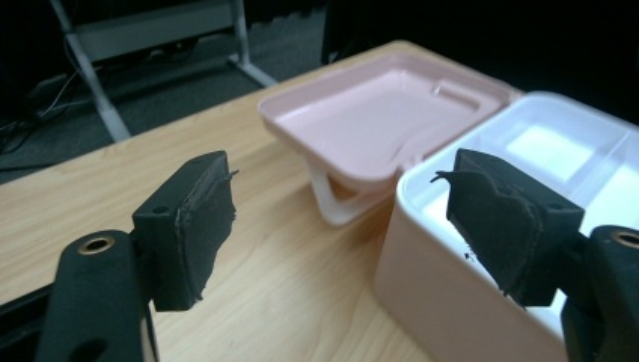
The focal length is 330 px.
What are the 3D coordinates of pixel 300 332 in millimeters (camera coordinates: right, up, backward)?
(-15, -123, -265)

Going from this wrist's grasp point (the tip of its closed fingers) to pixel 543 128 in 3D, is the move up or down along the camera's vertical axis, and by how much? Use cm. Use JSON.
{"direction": "up", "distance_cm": 4.3}

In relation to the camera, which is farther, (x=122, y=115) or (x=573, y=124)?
(x=122, y=115)

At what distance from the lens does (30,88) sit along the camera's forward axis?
1.629m

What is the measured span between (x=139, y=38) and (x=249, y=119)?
4.478 feet

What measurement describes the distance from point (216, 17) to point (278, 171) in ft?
5.196

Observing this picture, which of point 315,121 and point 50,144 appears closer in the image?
point 315,121

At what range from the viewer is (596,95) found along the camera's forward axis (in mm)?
696

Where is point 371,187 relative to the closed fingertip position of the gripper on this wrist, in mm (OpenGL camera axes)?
(32, -9, -123)

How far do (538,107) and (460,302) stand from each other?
21.1cm

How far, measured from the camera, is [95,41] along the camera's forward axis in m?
1.375

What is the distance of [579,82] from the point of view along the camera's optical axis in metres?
0.717

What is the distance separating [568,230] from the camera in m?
0.070

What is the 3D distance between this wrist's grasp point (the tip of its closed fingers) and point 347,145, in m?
0.195

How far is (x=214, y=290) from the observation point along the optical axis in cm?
28.7

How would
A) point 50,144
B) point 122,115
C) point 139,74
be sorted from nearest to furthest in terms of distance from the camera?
point 50,144 < point 122,115 < point 139,74

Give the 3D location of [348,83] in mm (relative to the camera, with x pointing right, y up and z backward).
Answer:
(33, 110, -370)

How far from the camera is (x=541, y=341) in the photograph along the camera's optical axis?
15.8 centimetres

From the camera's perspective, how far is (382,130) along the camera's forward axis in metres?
0.320

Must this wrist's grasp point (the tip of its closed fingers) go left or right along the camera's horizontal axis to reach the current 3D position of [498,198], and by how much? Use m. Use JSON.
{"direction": "right", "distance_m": 0.041}

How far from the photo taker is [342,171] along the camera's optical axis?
0.765 feet

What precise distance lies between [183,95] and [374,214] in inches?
63.82

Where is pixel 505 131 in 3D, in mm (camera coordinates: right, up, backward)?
(165, 44, -289)

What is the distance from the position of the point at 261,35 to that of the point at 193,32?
2.328 feet

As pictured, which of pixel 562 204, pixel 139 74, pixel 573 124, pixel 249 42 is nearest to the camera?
pixel 562 204

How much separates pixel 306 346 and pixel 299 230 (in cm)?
11.3

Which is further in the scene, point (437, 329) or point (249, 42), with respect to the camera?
point (249, 42)
